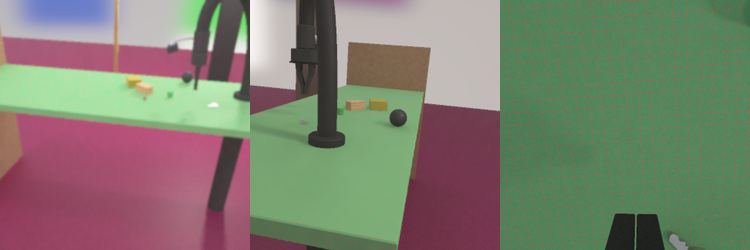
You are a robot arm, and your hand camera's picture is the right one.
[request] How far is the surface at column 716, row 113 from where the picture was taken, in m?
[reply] 0.218 metres or so.
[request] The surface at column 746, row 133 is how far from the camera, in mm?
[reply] 221 millimetres or so.
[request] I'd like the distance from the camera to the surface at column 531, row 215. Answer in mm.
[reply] 249 millimetres, roughly.
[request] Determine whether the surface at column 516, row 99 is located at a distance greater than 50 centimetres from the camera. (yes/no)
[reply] no
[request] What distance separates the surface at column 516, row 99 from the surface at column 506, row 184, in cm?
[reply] About 6.4 centimetres apart.
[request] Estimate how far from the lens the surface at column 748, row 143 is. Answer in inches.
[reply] I'd say 8.8 inches.
